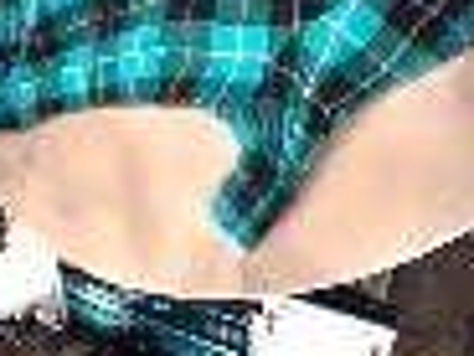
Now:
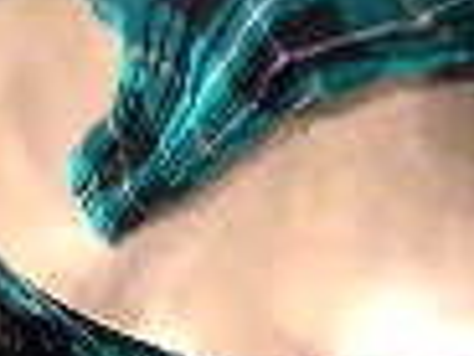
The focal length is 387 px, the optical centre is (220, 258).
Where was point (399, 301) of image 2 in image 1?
[370, 223]
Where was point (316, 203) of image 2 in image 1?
[314, 184]
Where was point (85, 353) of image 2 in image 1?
[174, 345]
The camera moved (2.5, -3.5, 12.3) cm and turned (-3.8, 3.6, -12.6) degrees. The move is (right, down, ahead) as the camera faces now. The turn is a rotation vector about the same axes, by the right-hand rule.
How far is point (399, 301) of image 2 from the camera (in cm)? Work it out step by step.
In image 1: (370, 223)
Lens distortion: too large to triangulate
Depth by eye ≈ 13.4 cm
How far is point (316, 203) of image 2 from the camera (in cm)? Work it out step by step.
In image 1: (314, 184)
Lens distortion: small
With the camera's turn undone = (314, 184) rotated by (3.8, -3.6, 12.6) degrees = (306, 178)
Parallax in y = 178 − 203 = -25 px
Pixels from centre = 178 − 258 = -80 px
Depth = (focal length × move down − pixels from centre × move ahead) / parallax = (387 × (-3.5) − (-80) × 12.3) / (-25) = (-1354.5 − (-984)) / (-25) = -370.5 / (-25) = 14.8 cm
